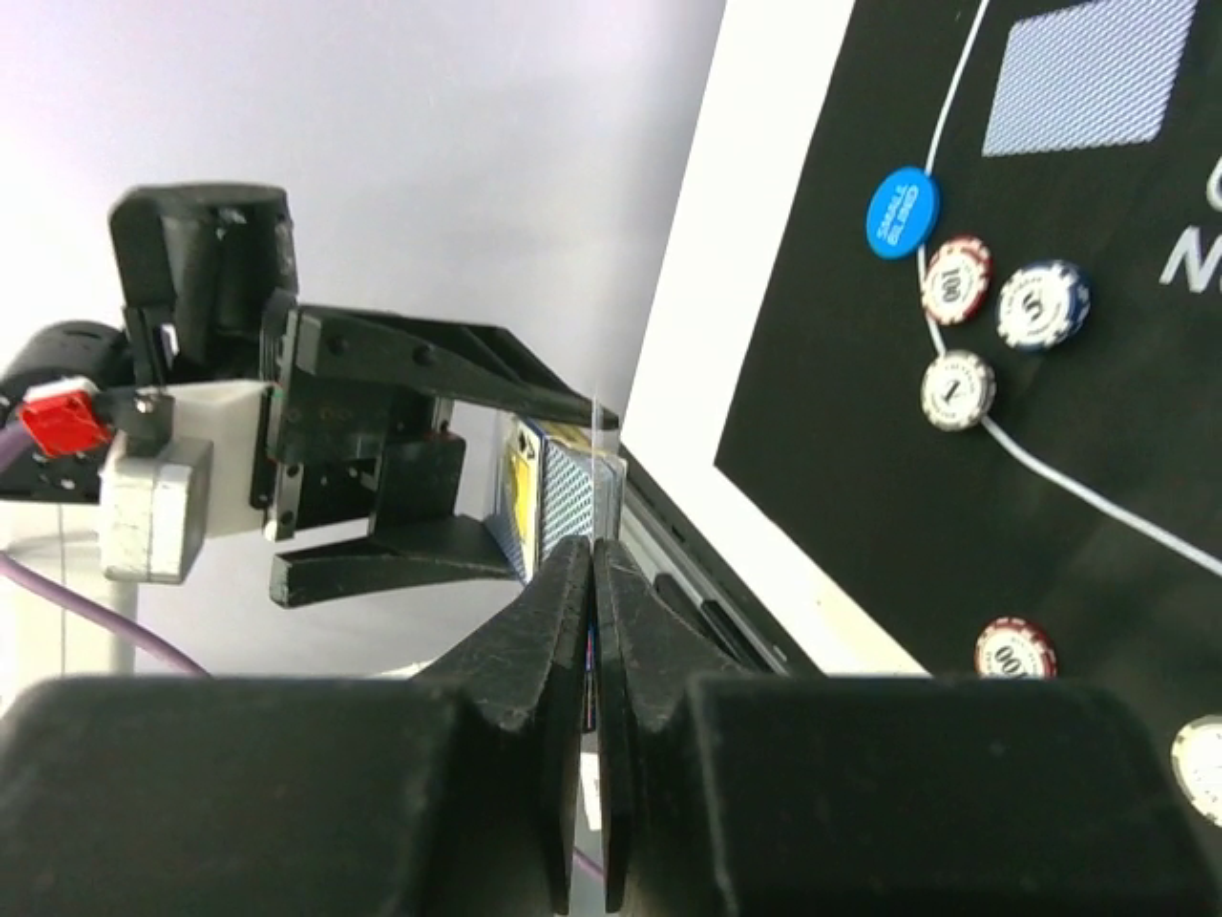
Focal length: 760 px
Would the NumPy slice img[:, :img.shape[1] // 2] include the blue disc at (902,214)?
No.
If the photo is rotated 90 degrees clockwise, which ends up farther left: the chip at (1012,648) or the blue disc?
The chip.
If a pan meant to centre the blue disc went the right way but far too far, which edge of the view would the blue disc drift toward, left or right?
Left.
